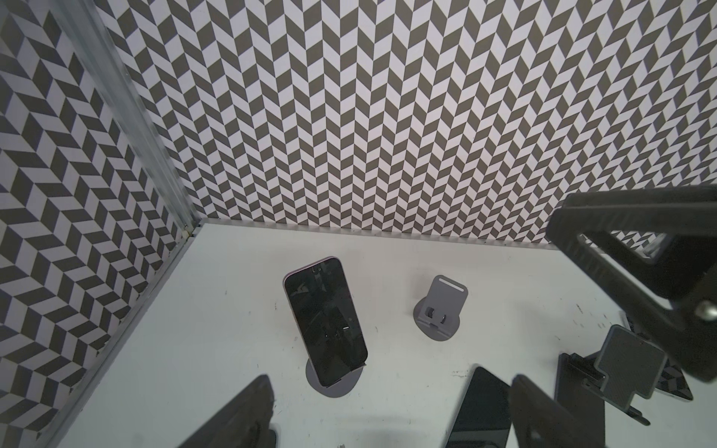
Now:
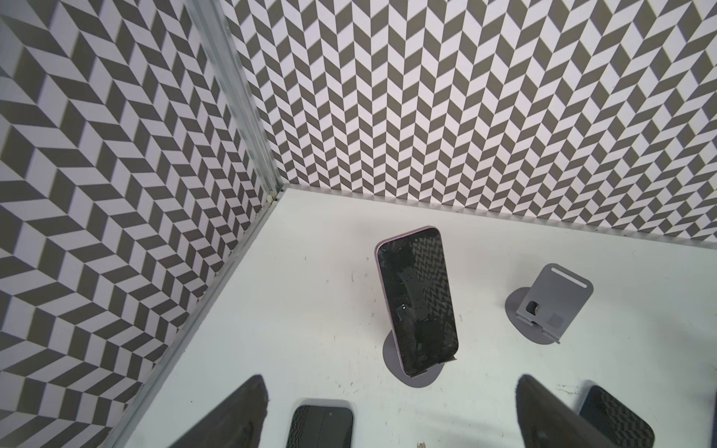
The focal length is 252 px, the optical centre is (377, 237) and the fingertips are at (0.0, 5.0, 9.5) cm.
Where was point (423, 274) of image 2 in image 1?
[329, 298]
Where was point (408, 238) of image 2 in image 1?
[311, 269]
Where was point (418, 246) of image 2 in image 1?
[322, 275]
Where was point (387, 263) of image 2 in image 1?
[295, 291]
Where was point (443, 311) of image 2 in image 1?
[350, 328]
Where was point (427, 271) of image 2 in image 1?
[333, 296]
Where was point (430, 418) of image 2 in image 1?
[349, 422]
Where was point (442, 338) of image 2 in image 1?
[352, 349]
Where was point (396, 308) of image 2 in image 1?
[307, 330]
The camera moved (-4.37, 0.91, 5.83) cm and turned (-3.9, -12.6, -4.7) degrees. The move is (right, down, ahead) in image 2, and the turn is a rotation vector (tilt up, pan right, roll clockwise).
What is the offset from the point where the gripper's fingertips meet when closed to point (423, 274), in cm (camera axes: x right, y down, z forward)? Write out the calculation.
Match in image 1: (329, 298)
Lens distortion: small
Without the rotation = (329, 298) rotated by (3.9, 12.6, 4.7) degrees = (381, 277)
Disparity in x = 381 - 423 = -42 px
Pixels from centre = 381 - 377 = 4 px
Depth = (focal length * move right - pixels from centre * move ahead) / disparity = (252 * (-4.37) - 4 * 5.83) / (-42) = (-1101.24 - 23.32) / (-42) = -1124.56 / (-42) = 26.8 cm
Right of the camera ~ 4.8 cm
Down from the camera ~ 3.6 cm
Offset = (right, down, depth) - fingertips = (4.8, 3.6, 26.8) - (0.0, 5.0, 9.5) = (4.8, -1.4, 17.3) cm
Between the fingers? no
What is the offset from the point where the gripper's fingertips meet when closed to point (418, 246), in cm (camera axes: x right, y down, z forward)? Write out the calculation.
Match in image 1: (322, 275)
Lens distortion: small
Without the rotation = (322, 275) rotated by (3.9, 12.6, 4.7) degrees = (376, 255)
Disparity in x = 376 - 418 = -42 px
Pixels from centre = 376 - 377 = -1 px
Depth = (focal length * move right - pixels from centre * move ahead) / disparity = (252 * (-4.37) - (-1) * 5.83) / (-42) = (-1101.24 - (-5.83)) / (-42) = -1095.41 / (-42) = 26.1 cm
Right of the camera = (x - centre x) * depth / focal length = (418 - 377) * 26.1 / 252 = 4.2 cm
Down from the camera = (y - centre y) * depth / focal length = (246 - 237) * 26.1 / 252 = 0.9 cm
Offset = (right, down, depth) - fingertips = (4.2, 0.9, 26.1) - (0.0, 5.0, 9.5) = (4.2, -4.1, 16.6) cm
Between the fingers? no
